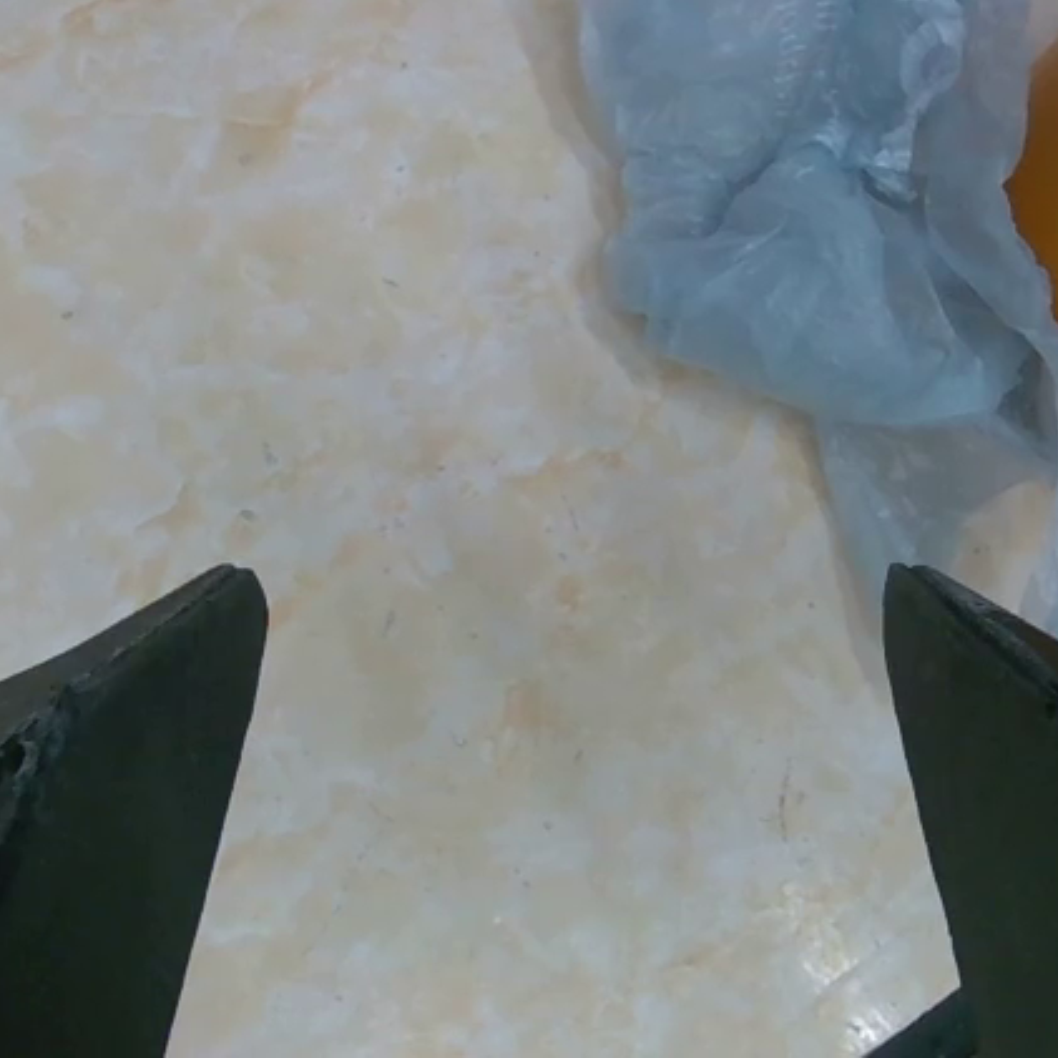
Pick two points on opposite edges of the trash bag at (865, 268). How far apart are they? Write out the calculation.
True size ≈ 15.6 cm
Endpoints: (626, 311), (1022, 240)
Apparent size = √((1022 − 626)² + (311 − 240)²) = 402 px
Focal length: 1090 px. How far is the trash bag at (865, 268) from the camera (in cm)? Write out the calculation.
Distance = focal length × true size / apparent size = 1090 × 15.6 / 402 = 42.3 cm
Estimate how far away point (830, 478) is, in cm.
47.9
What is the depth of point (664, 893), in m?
0.412
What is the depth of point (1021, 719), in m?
0.105
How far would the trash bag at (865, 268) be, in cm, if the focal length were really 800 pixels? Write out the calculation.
Distance = focal length × true size / apparent size = 800 × 15.6 / 402 = 31.0 cm
